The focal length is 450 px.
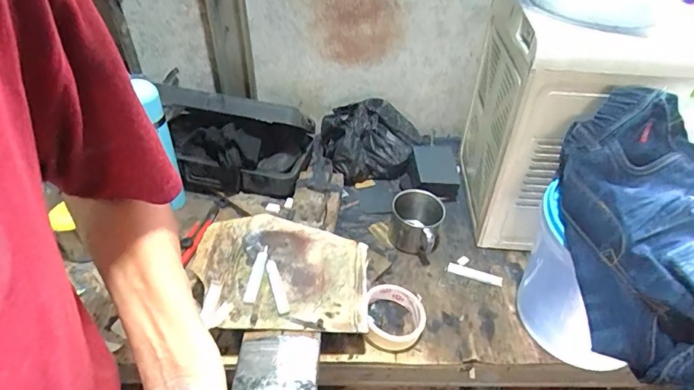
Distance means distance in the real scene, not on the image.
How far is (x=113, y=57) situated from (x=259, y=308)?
0.380 meters

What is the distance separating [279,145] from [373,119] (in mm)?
191

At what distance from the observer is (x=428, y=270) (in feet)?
2.356

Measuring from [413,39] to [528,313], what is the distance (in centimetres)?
57.1

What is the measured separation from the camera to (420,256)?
73.0 centimetres

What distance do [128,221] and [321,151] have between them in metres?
0.553

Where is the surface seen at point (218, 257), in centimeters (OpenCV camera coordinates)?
(-18.4, 9.0, 64.4)

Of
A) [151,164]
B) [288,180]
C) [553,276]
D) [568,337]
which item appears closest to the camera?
[151,164]

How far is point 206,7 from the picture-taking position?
2.948 ft

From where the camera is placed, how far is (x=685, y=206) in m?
0.477

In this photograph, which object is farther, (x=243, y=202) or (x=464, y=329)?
(x=243, y=202)

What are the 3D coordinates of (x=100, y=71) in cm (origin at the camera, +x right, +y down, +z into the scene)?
(-15.9, -8.0, 29.0)

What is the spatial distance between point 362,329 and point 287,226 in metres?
0.202

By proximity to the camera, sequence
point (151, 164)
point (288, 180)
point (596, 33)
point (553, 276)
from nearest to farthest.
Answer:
1. point (151, 164)
2. point (596, 33)
3. point (553, 276)
4. point (288, 180)

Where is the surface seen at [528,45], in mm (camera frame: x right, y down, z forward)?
(236, -194, 584)

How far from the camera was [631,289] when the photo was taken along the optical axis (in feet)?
1.443

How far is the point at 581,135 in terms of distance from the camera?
0.550m

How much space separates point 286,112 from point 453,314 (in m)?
0.415

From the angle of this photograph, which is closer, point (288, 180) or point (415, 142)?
point (288, 180)

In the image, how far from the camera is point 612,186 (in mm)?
490

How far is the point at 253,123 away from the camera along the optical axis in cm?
75.2

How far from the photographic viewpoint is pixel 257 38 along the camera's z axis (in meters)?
0.940
